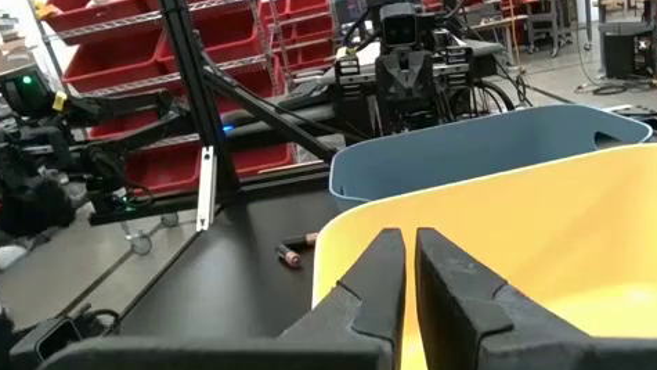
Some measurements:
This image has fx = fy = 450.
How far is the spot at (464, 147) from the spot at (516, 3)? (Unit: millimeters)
Looks like 4878 millimeters.
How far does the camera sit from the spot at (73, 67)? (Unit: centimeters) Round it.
Around 237 centimeters.
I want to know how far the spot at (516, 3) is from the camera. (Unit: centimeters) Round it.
Its depth is about 459 centimeters.
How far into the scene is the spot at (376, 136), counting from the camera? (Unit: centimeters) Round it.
It's 112 centimeters away.
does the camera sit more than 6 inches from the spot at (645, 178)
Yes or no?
yes
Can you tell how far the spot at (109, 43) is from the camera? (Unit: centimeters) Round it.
It's roughly 235 centimeters from the lens.
